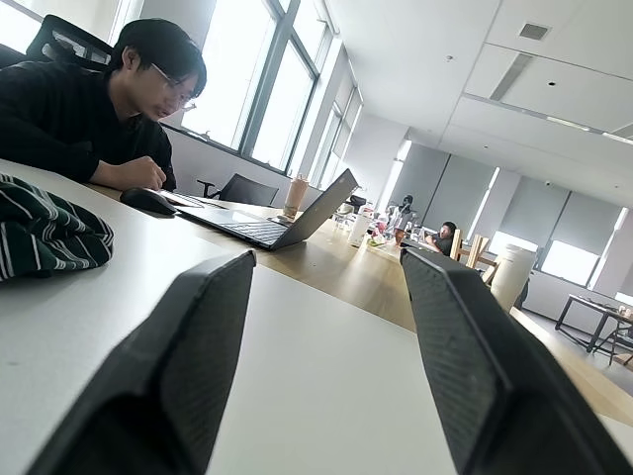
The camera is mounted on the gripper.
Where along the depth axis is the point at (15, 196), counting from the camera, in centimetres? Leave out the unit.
24
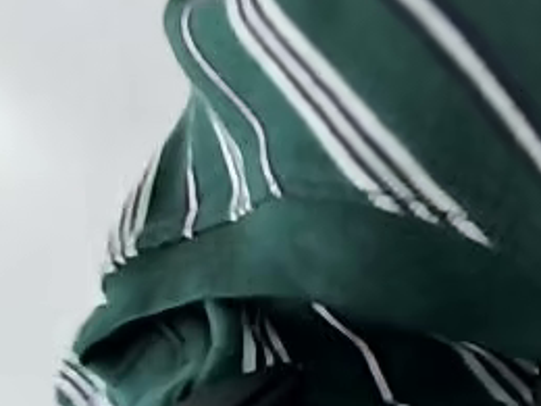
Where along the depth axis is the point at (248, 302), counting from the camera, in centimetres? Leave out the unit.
12
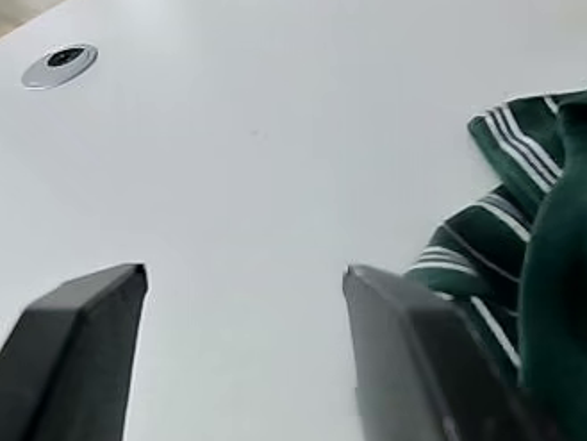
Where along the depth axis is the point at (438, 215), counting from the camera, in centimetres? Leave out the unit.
21
